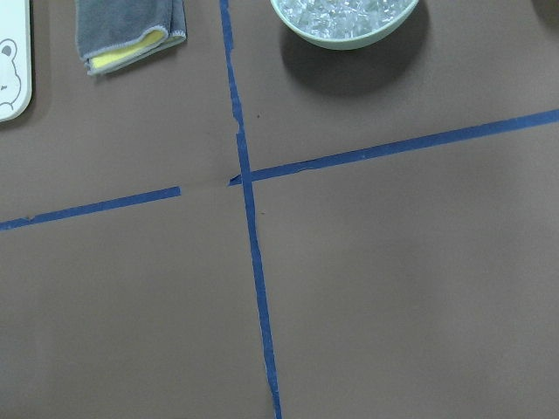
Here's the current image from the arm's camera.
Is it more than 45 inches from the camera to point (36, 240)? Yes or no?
no
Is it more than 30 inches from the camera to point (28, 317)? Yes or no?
no
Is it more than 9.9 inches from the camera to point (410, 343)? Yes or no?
yes
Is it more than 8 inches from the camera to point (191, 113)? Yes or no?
yes
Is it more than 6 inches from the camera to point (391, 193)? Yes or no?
yes
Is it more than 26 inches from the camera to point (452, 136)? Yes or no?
no
